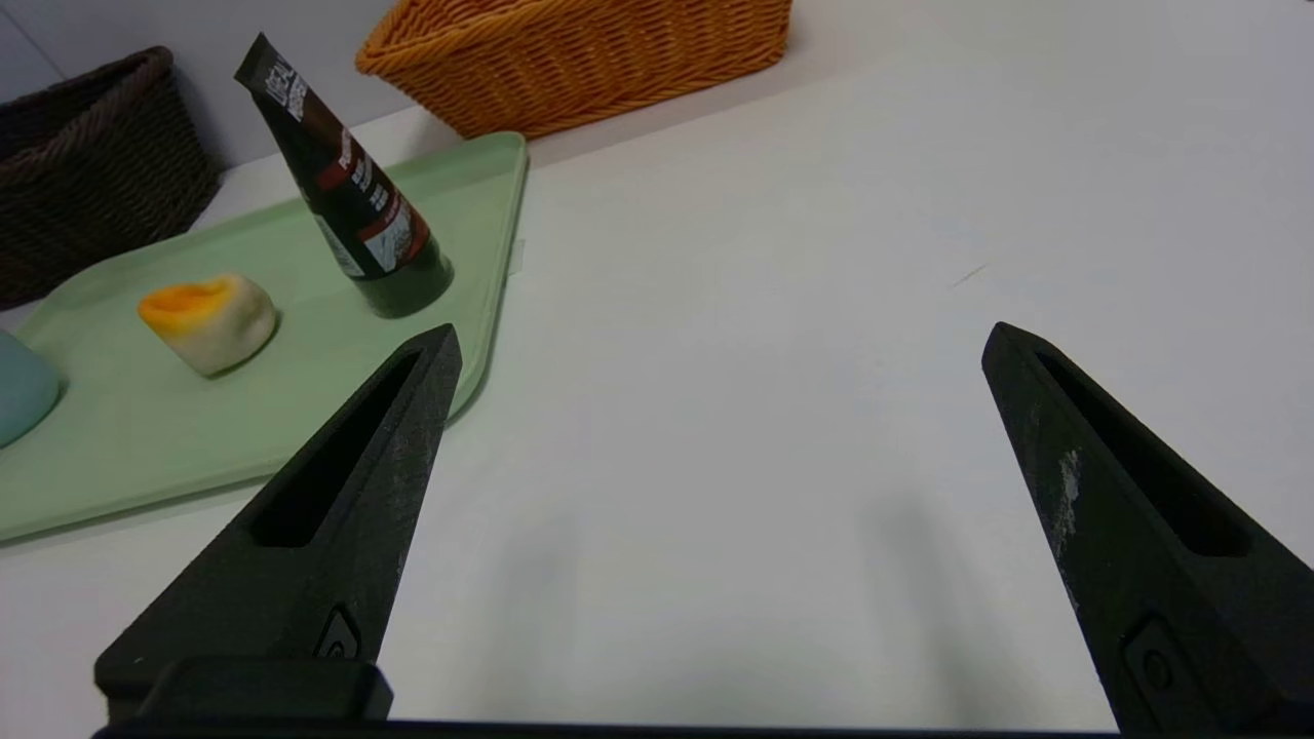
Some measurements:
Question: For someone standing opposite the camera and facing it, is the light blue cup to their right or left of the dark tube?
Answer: right

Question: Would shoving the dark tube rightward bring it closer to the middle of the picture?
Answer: yes

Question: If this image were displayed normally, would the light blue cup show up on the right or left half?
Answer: left

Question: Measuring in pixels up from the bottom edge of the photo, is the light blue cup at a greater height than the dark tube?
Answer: no

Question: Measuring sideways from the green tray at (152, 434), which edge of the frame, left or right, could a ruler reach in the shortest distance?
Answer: left

